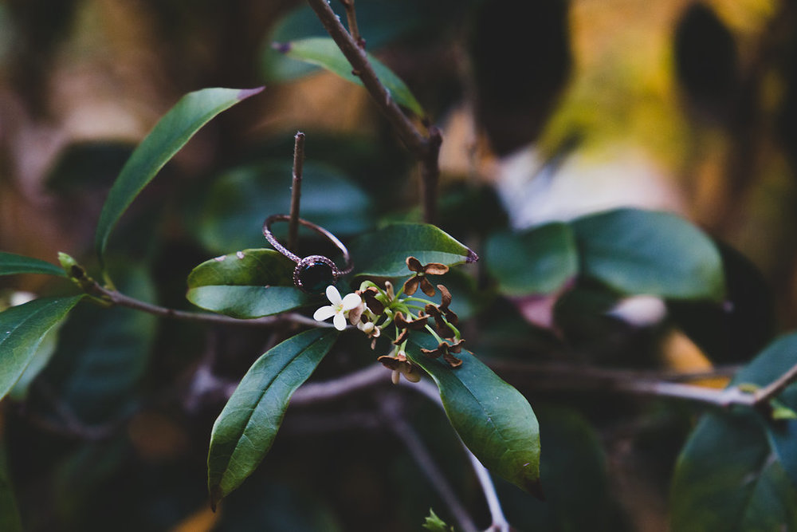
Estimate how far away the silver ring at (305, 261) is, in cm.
32.9
